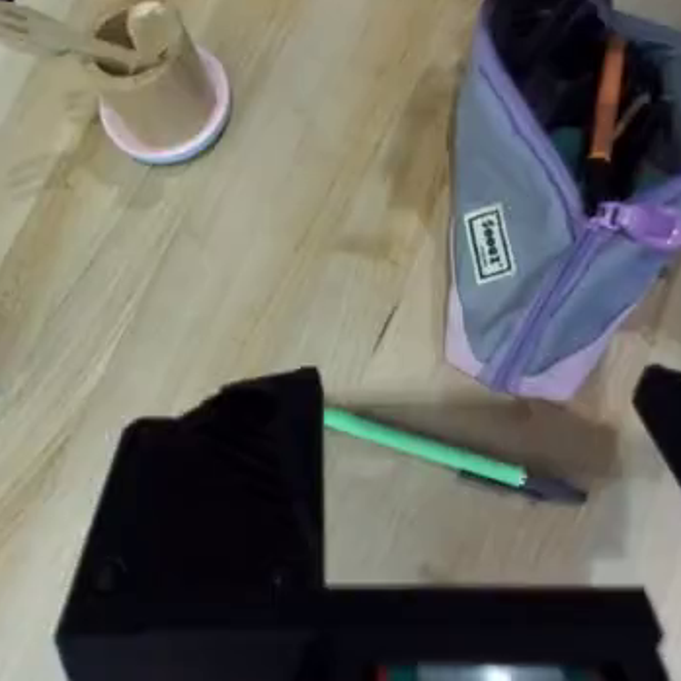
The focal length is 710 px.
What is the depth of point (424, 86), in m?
0.431
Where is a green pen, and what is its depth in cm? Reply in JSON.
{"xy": [477, 467], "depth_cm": 36.8}
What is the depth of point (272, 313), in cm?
40.6
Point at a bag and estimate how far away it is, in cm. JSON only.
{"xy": [555, 264], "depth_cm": 31.7}
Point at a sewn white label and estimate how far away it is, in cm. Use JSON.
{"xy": [486, 219], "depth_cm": 34.7}
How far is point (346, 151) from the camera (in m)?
0.426
